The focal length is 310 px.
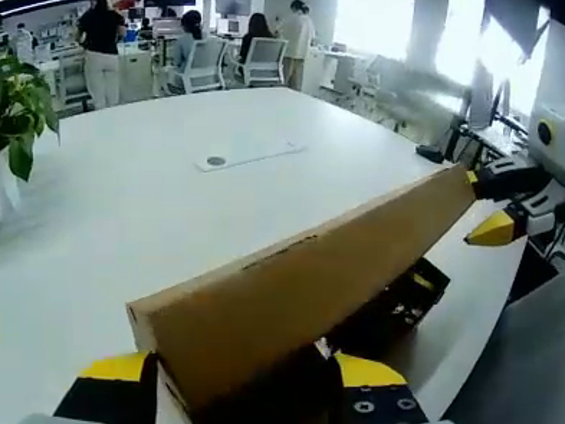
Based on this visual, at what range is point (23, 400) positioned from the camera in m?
0.178

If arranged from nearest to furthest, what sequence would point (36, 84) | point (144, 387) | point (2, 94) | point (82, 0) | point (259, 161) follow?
point (144, 387)
point (2, 94)
point (36, 84)
point (259, 161)
point (82, 0)

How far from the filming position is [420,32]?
3.649 metres

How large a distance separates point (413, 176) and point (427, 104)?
179.0 cm

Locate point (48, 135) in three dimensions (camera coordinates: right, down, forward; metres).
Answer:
(-0.689, -0.236, 0.684)

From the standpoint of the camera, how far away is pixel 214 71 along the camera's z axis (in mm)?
2651

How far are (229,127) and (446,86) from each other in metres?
3.836

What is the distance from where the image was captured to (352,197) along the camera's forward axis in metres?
0.587

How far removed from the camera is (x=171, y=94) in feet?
8.696

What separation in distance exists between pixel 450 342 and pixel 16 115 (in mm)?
745

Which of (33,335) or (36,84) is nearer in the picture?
(33,335)

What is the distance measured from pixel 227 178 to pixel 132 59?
2690 millimetres

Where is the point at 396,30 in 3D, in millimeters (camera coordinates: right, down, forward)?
(1860, -2796, 3892)

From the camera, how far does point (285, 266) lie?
0.372 ft

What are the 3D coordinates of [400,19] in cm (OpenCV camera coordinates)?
(193.8, -297.2, 378.5)

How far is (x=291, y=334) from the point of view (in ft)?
0.338

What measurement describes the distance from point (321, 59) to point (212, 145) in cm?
388.0

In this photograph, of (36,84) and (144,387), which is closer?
(144,387)

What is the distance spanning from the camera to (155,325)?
9.1 centimetres

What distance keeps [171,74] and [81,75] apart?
2.998 feet

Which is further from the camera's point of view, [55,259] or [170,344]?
[55,259]

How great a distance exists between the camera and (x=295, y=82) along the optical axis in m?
3.675

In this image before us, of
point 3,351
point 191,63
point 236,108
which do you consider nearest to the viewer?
point 3,351
